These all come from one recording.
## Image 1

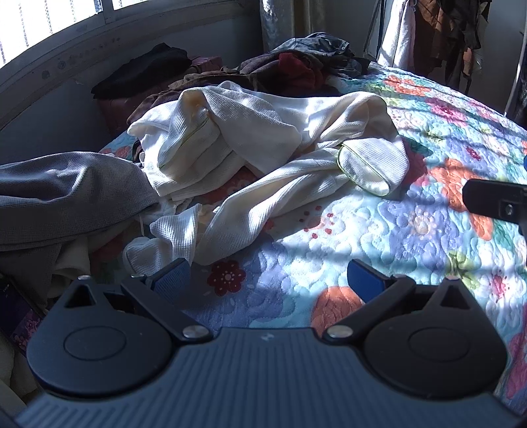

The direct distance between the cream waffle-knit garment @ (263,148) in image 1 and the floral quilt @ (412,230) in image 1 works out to 10.2 inches.
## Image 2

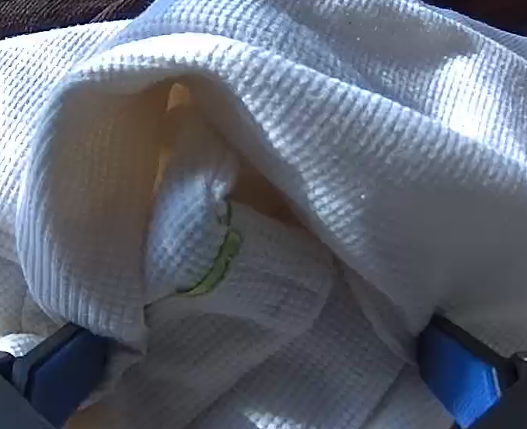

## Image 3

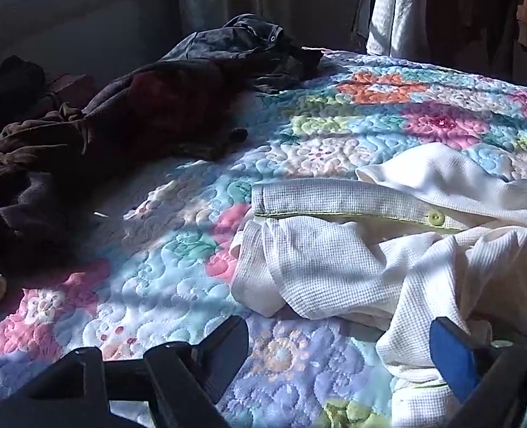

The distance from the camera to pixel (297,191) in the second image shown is 4.4 inches.
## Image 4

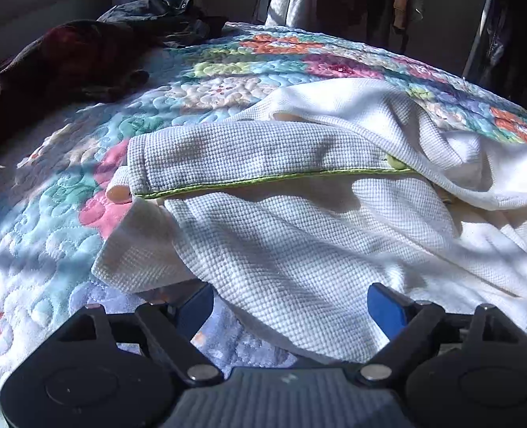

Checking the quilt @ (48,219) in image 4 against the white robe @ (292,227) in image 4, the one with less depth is the white robe.
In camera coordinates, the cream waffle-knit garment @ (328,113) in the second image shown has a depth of 4.3 inches.
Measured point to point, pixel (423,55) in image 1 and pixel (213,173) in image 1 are 47.5 inches apart.
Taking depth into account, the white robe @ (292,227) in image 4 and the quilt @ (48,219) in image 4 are 8.5 inches apart.
